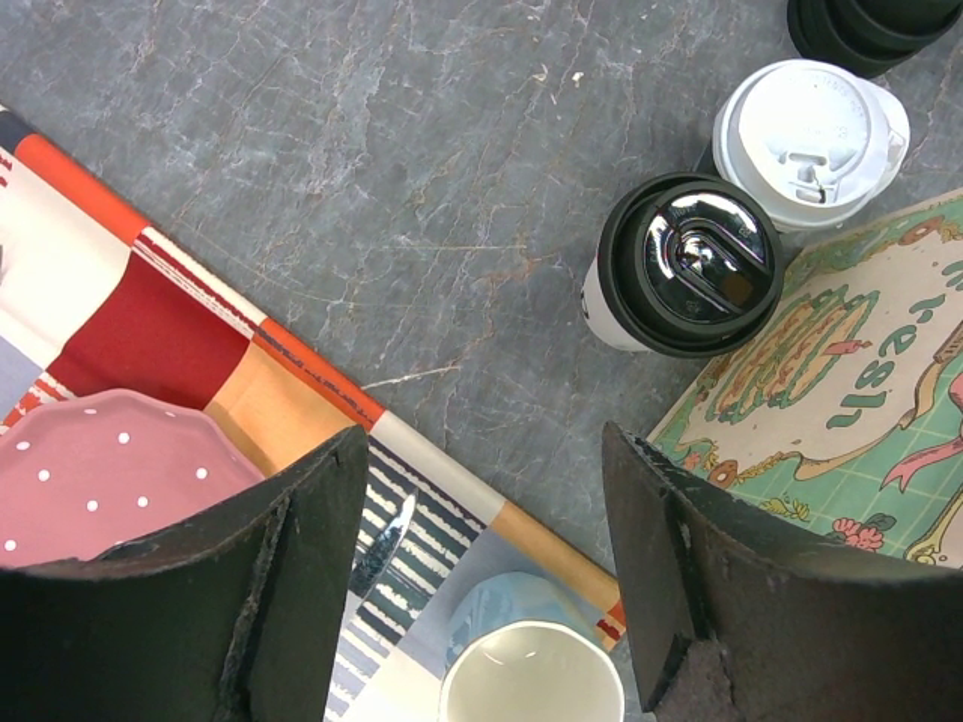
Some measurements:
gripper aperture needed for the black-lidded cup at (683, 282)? around 3.2 inches
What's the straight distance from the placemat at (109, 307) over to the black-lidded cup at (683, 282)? around 13.4 inches
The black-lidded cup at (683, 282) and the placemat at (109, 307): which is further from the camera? the placemat
